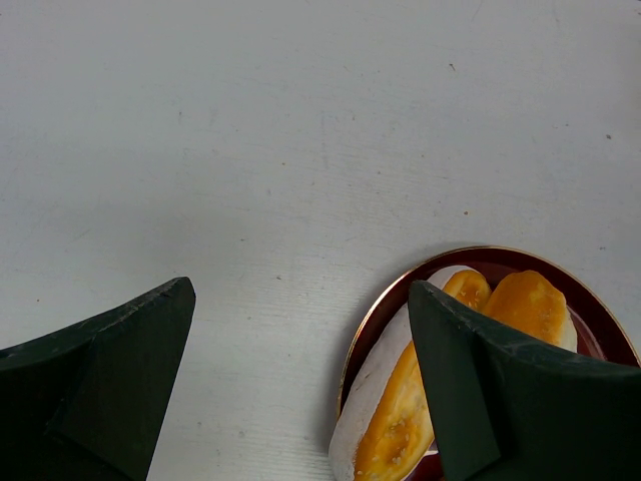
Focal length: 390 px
the dark red plate at <602, 336> left/right of gripper: Right.
the dark red plate at <602, 336> forward offset from the fingertips along the approach axis: 4 in.
